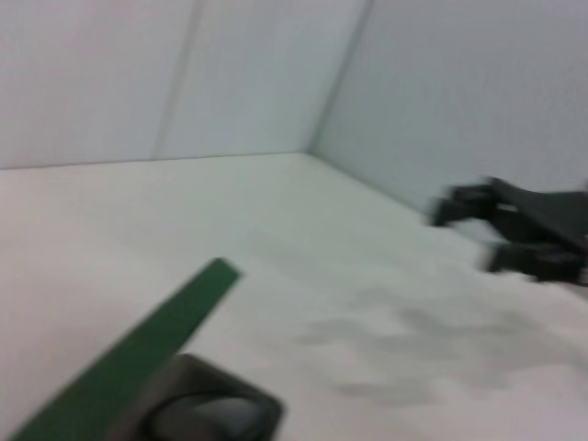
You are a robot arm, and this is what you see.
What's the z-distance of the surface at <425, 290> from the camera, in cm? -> 57.7 cm
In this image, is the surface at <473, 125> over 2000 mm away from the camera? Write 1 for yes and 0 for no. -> 0
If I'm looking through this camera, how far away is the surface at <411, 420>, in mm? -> 360 mm
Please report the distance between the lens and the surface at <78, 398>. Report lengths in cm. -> 16.5 cm
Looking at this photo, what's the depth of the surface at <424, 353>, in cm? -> 45.1 cm
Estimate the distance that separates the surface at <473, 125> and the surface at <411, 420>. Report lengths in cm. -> 55.6 cm
